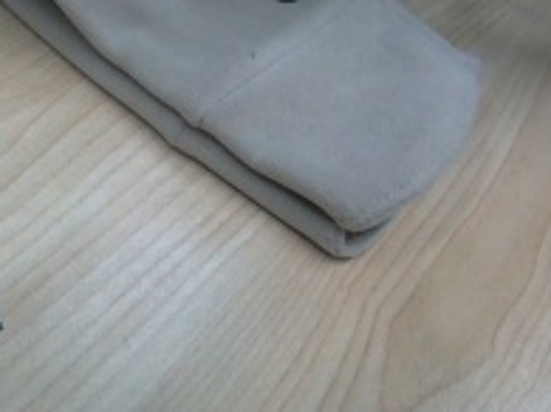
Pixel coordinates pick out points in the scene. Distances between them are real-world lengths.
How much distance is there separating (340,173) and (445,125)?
3.9 centimetres

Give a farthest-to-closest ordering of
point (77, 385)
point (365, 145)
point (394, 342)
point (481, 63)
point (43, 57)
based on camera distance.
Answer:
point (481, 63), point (43, 57), point (365, 145), point (394, 342), point (77, 385)

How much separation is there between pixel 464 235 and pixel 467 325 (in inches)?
1.18

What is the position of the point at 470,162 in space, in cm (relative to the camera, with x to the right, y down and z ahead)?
(6.1, -1.4, 19.8)

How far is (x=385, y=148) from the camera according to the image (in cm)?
17.4

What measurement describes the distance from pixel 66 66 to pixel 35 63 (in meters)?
0.010

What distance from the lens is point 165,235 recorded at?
15.8 cm

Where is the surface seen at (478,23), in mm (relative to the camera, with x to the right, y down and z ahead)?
(83, -75, 257)

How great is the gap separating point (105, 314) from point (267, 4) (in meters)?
0.108

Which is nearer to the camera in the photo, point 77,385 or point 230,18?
point 77,385

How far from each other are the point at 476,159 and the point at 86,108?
0.124m

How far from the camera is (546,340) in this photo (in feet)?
0.517

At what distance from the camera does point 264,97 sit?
0.175 metres

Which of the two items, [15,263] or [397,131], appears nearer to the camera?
[15,263]

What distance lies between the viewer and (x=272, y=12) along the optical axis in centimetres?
18.9

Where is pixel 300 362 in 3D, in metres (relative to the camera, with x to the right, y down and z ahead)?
(0.005, 0.035, 0.141)

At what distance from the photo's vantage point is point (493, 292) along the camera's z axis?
165 millimetres

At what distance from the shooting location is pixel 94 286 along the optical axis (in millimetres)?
145

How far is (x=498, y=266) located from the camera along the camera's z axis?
171 millimetres

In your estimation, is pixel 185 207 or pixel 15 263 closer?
pixel 15 263

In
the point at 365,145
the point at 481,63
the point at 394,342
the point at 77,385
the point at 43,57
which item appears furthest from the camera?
the point at 481,63

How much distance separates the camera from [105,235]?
155mm

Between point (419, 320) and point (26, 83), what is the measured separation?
0.448ft
